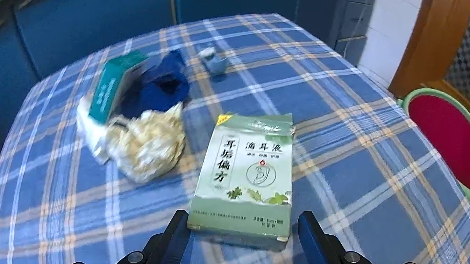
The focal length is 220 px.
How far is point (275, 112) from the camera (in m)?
0.20
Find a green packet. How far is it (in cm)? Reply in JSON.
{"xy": [242, 200], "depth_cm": 10.6}
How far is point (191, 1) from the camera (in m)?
0.44
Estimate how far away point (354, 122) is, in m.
0.19
